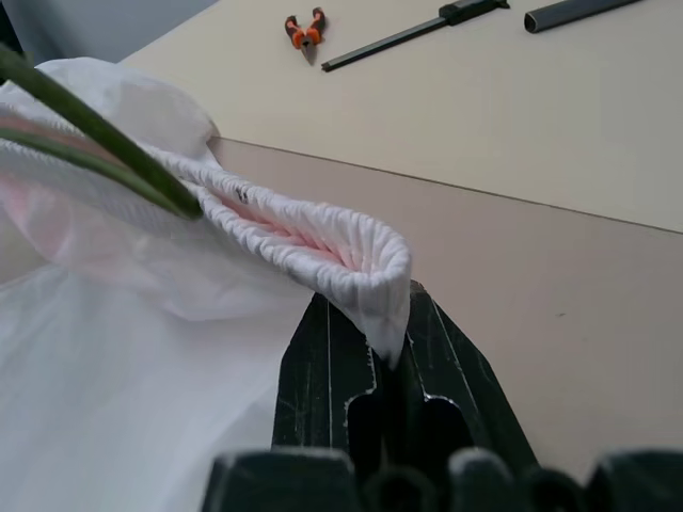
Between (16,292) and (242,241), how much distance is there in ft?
0.899

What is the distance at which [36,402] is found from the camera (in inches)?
9.15

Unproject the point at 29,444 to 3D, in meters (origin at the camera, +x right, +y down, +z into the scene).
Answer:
(-0.163, 0.100, 0.221)

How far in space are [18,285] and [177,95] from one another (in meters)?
0.216

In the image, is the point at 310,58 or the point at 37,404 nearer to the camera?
the point at 37,404

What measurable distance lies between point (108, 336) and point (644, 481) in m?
0.260

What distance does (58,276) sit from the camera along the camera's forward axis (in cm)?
27.5

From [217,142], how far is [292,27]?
0.187 meters

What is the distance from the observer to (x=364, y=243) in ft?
0.233

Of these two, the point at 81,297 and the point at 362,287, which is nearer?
the point at 362,287

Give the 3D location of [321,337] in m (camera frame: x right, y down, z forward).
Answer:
(-0.002, 0.012, 0.064)

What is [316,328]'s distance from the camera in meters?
0.065

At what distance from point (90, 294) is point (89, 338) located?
1.16 inches

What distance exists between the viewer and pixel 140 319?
0.244 m

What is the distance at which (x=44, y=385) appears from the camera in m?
0.237

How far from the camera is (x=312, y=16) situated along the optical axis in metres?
0.584

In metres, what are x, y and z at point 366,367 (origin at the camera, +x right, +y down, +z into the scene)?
(0.004, 0.016, 0.060)

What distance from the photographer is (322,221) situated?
0.246 ft

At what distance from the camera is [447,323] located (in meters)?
0.067

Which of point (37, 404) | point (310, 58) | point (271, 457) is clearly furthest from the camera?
point (310, 58)

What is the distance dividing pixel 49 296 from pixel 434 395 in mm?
288

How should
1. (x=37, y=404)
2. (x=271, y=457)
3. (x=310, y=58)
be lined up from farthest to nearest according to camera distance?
(x=310, y=58)
(x=37, y=404)
(x=271, y=457)

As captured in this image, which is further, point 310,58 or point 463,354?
point 310,58
